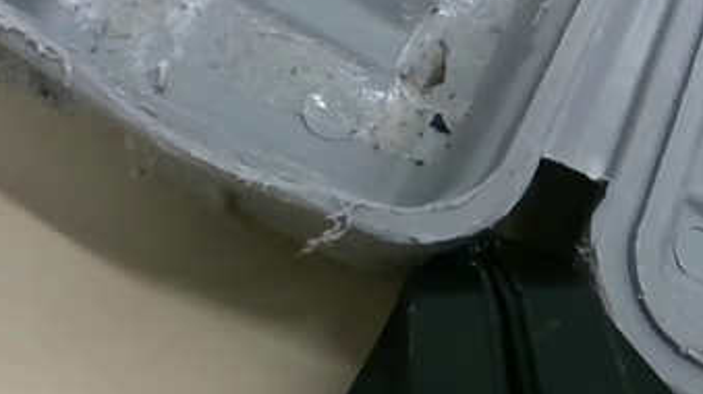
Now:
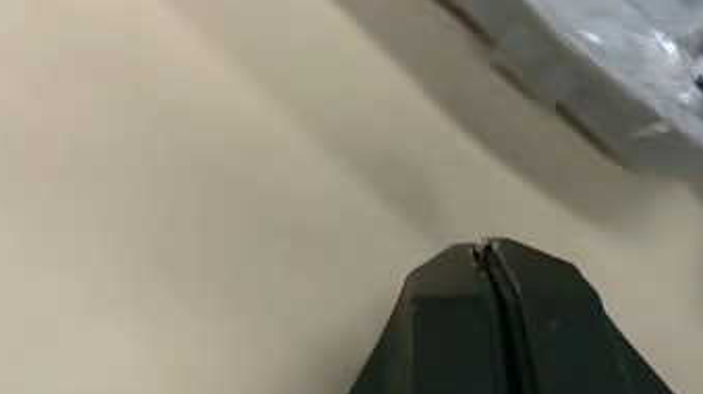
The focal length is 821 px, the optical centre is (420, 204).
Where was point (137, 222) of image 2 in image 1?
out of view
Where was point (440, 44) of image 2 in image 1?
out of view
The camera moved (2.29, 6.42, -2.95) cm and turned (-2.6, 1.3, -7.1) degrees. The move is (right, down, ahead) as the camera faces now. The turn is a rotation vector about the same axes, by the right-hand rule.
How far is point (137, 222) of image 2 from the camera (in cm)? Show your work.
Match in image 1: out of view, so can't triangulate
Depth ≈ 10.4 cm
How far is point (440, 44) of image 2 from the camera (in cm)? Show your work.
Match in image 1: out of view, so can't triangulate
Depth ≈ 12.5 cm
